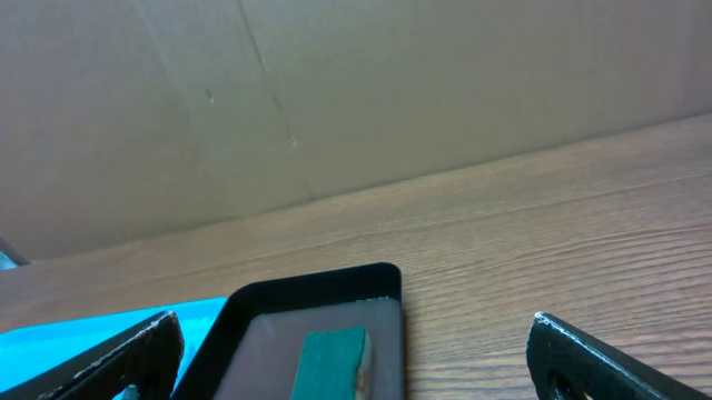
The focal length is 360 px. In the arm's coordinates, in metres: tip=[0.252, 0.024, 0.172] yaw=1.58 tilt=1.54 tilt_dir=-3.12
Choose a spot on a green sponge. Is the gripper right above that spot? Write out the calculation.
Green sponge: pixel (335, 361)
Going straight down, the gripper lands: below the image
Offset right in the image ≈ -0.061 m
Offset up in the image ≈ 0.131 m
Image right, in the arm's axes = (cos(yaw), sin(yaw)) = (cos(1.58), sin(1.58)) = (-0.009, 1.000)
Image up, in the arm's axes = (-sin(yaw), cos(yaw)) = (-1.000, -0.009)
Move = offset right × image right + offset up × image up = -0.061 × (-0.009, 1.000) + 0.131 × (-1.000, -0.009) = (-0.130, -0.062) m
Target = tip + move = (0.252, 0.024) + (-0.130, -0.062) = (0.122, -0.038) m
Distance to move = √((-0.130)² + (-0.062)²) = 0.144 m
Lined up (within 0.02 m)? 0.144 ≥ 0.02, so no
